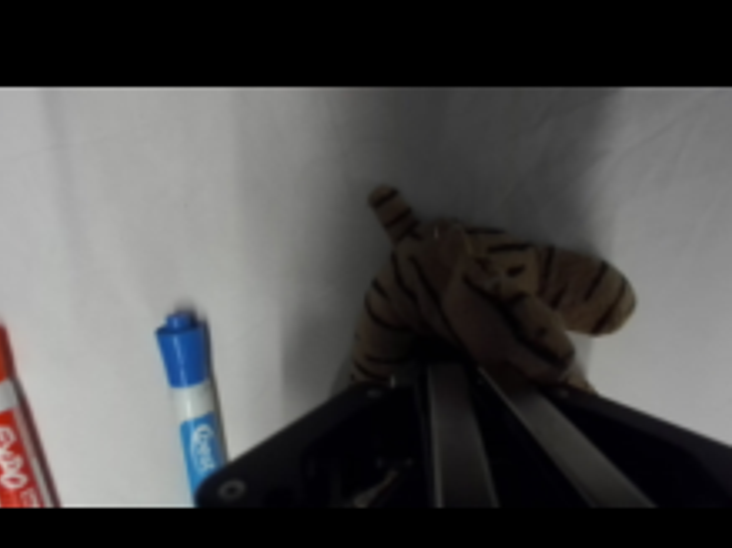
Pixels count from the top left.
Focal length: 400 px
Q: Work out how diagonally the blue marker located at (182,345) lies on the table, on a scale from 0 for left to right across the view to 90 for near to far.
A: 83°
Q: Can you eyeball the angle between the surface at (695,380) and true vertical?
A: 90°
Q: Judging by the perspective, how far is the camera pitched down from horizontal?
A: 80°
